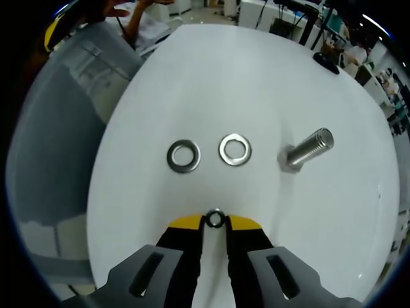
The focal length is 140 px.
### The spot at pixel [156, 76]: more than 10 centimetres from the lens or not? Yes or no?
Yes

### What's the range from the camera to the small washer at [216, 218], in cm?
12.1 centimetres

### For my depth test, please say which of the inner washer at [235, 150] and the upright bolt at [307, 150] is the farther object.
The inner washer

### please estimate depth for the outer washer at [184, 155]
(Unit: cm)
14.1 centimetres

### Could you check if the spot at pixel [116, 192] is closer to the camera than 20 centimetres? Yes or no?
Yes

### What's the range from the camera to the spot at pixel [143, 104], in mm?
165 millimetres

